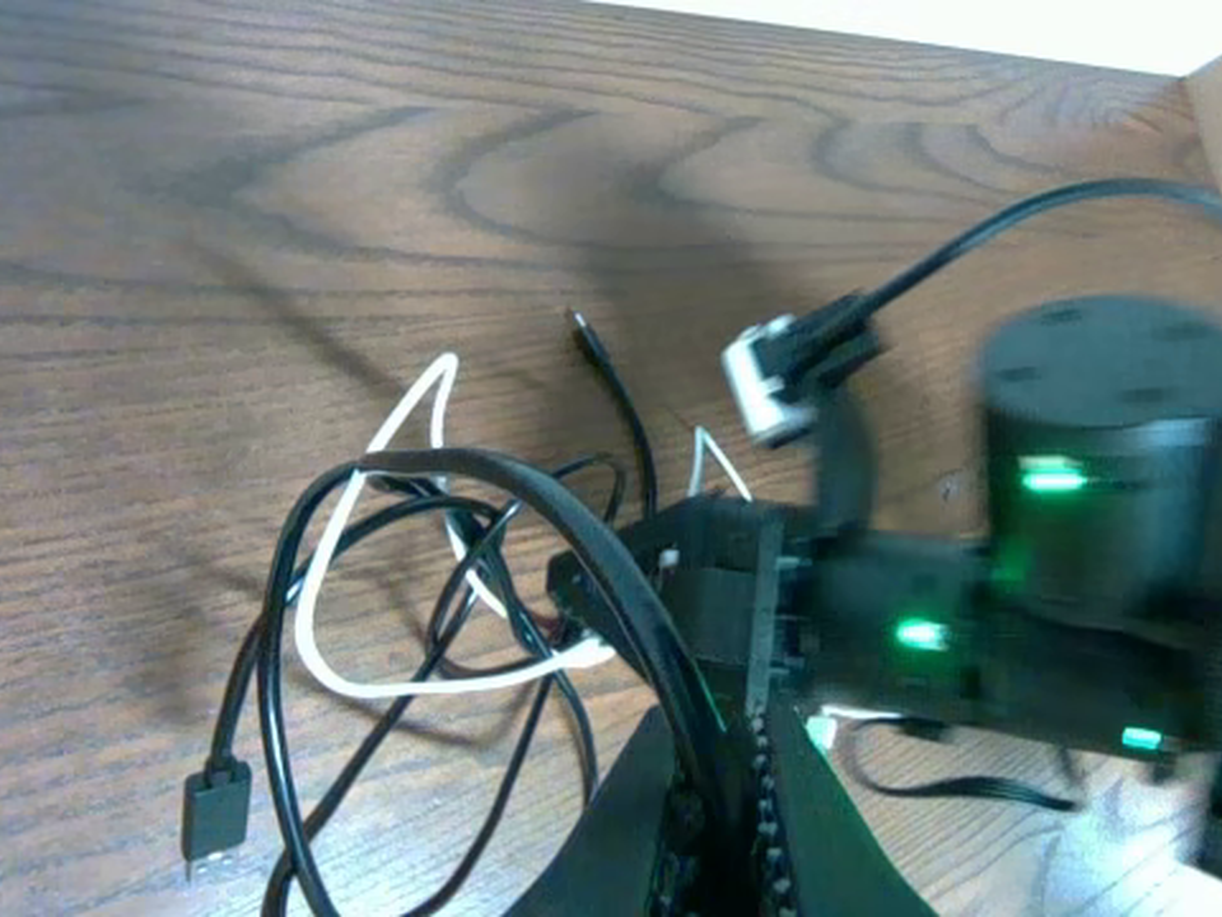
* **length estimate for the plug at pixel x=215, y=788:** 3cm
